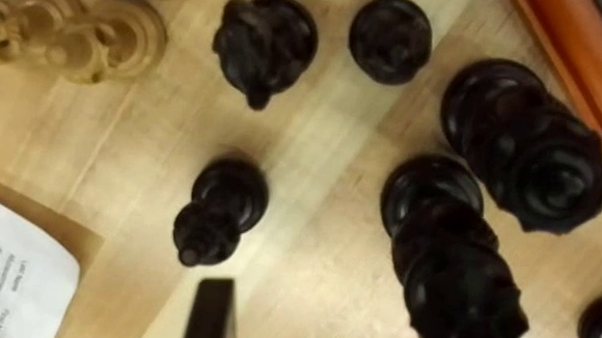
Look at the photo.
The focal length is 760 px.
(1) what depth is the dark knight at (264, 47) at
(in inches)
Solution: Around 7.4 in
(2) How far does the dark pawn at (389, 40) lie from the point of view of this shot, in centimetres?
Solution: Around 20.8 cm
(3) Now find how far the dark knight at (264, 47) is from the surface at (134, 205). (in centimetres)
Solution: Around 12.2 cm
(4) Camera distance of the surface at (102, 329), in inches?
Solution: Around 11.8 in
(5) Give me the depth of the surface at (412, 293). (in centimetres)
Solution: Around 18.8 cm
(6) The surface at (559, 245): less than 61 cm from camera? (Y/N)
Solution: Y
